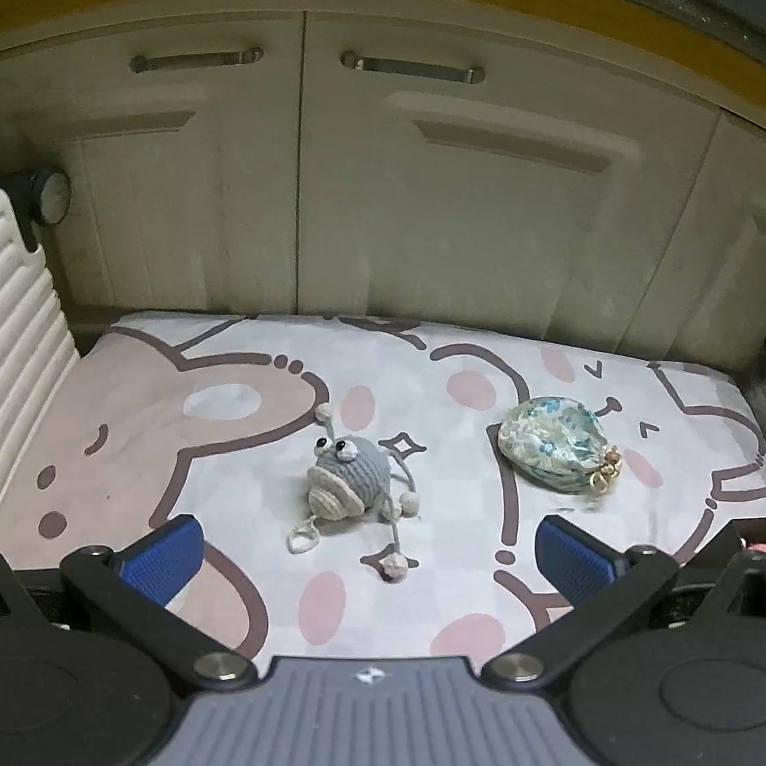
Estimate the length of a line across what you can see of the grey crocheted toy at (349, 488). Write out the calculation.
True span ≈ 7.8 cm
Opposite edges: (309, 480), (417, 504)
Span in pixels = √((417 - 309)² + (504 - 480)²) = 111 px
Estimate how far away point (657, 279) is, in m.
0.45
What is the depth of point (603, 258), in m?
0.43
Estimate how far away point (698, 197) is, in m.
0.37
